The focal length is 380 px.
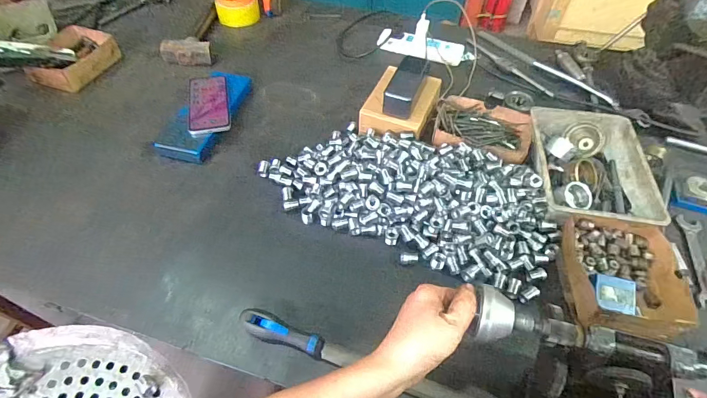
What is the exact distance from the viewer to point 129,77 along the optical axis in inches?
35.49

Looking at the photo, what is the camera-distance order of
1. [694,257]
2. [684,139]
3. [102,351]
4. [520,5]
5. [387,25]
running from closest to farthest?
[102,351] → [694,257] → [684,139] → [387,25] → [520,5]

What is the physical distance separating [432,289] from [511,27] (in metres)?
2.385

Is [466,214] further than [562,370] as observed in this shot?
Yes

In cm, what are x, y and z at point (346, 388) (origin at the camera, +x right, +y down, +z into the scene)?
(-0.6, 16.0, 32.2)

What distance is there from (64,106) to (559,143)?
38.55 inches

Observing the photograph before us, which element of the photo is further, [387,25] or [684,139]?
[387,25]

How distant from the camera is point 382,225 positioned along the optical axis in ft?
1.977

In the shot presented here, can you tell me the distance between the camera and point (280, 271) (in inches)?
22.40

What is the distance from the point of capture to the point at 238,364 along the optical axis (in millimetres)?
481

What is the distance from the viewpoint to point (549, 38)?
2073 millimetres

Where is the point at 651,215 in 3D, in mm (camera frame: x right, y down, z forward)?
(459, 25, 588)

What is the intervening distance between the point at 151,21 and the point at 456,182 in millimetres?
982

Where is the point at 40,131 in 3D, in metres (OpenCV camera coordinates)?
(-0.629, -0.136, 0.766)

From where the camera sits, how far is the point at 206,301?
0.535 m

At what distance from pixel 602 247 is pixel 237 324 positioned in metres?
0.548

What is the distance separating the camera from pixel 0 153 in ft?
2.372

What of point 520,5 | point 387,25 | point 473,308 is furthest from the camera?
point 520,5

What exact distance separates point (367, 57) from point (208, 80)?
0.371m

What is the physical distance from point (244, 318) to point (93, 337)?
0.224m

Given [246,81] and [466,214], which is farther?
[246,81]

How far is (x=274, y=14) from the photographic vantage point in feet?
3.498

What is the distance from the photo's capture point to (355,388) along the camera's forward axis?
1.054 feet
